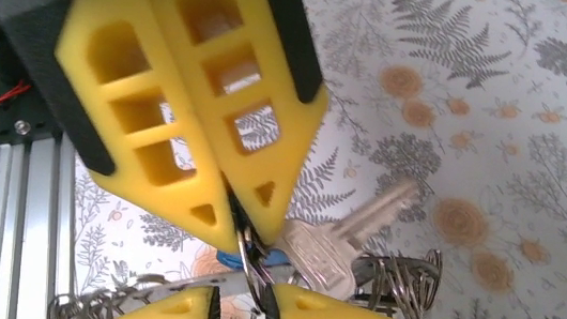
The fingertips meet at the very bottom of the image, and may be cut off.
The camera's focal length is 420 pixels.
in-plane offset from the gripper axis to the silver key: Right by 2.0 centimeters, then up by 0.5 centimeters.
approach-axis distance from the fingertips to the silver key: 1.1 centimeters.
